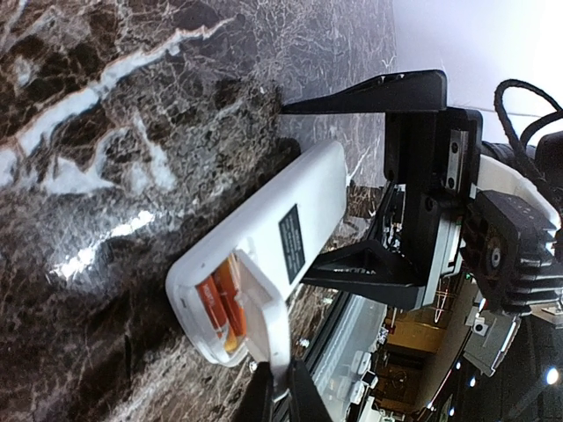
how far apart the spot at (428,265) and the spot at (184,37)
Report lengths in millimeters.
Answer: 163 millimetres
Find the depth of the spot at (449,373). Report lengths in millimeters.
Answer: 3777 millimetres
What distance is the spot at (184,37) from the camera at (millimeters)?
Answer: 85 millimetres
Work out how far the spot at (302,374) is from the spot at (449,373). Report lengths in millimeters.
Answer: 5275 millimetres
Estimate the true distance between the spot at (316,295) and the spot at (175,159). Report lengths in millimeters.
Answer: 182 millimetres
How far away from the viewer does the spot at (302,374) sit (millimeters)?
Answer: 80 millimetres
camera to the spot at (315,294) distance pls
Report lengths in millimeters.
Answer: 239 millimetres
Can you tell me whether the spot at (316,295) or the spot at (175,159) is closer to the camera?
Answer: The spot at (175,159)
